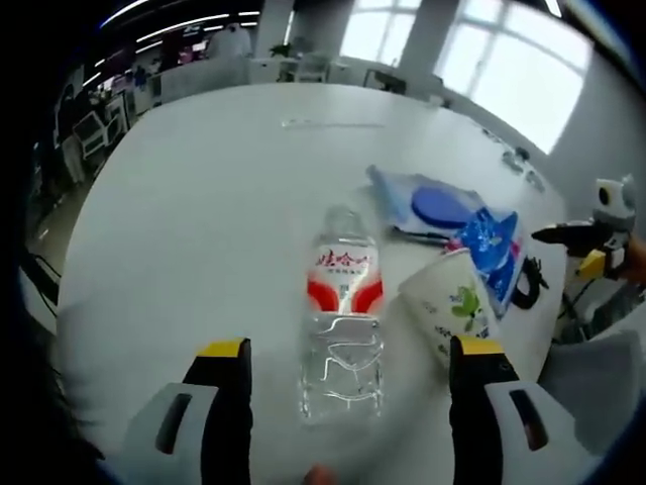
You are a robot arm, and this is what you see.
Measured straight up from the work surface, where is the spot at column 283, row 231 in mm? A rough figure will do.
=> Approx. 0mm.
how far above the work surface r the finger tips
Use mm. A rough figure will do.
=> Approx. 34mm.
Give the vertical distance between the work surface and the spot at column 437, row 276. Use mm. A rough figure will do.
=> Approx. 56mm.
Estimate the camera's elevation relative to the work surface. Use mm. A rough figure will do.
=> Approx. 161mm.
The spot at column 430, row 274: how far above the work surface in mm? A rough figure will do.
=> Approx. 54mm.
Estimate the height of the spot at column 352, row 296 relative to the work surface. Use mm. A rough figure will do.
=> Approx. 56mm.
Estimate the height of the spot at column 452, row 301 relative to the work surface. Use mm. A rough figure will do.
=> Approx. 54mm.
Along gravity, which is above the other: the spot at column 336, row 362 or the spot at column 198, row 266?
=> The spot at column 336, row 362.
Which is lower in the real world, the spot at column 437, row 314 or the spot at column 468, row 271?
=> The spot at column 437, row 314.
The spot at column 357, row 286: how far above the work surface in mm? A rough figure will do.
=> Approx. 56mm.
